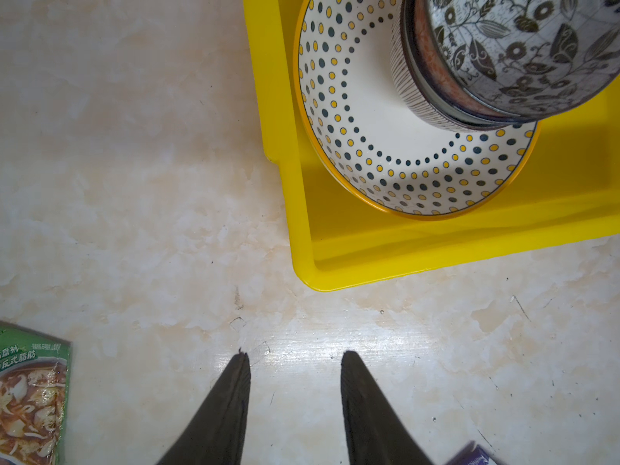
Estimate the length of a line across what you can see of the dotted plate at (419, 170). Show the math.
Real size ≈ 18.6 cm
Edges: (298, 25), (488, 198)
Apparent size = √((488 − 298)² + (198 − 25)²) = 257 px
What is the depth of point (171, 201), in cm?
23.9
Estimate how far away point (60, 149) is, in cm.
22.8
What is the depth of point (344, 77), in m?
0.211
